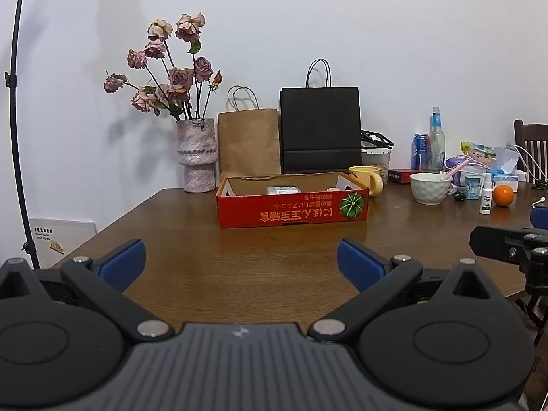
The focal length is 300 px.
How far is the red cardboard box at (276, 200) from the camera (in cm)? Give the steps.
Actual size: about 32.4 cm
Edges: (217, 203), (368, 196)
Apparent size = sqrt((368 - 217)^2 + (203 - 196)^2) = 151 px
Depth = focal length * actual size / apparent size = 300 * 32.4 / 151 = 64.4 cm
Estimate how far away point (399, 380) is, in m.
0.039
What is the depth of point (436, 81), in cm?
95.7
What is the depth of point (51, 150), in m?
1.137
